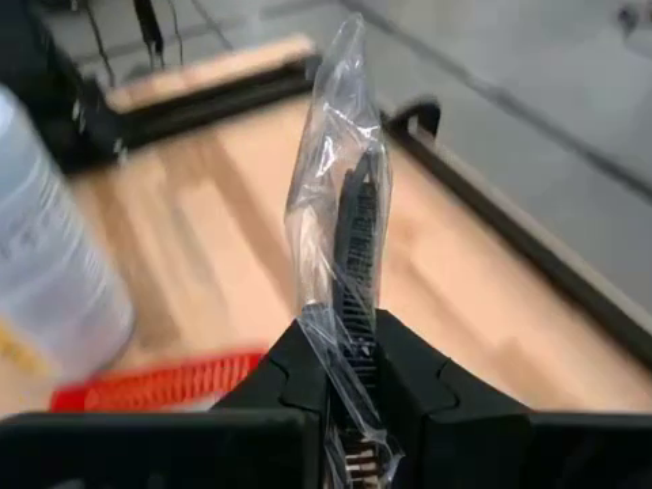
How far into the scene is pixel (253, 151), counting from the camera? About 0.557 meters
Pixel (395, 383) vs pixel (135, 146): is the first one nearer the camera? Yep
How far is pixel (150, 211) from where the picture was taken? About 0.486 meters
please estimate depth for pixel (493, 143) About 2.001 meters
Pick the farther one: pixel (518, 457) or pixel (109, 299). Pixel (109, 299)
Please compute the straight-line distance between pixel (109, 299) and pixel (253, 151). About 0.282 meters
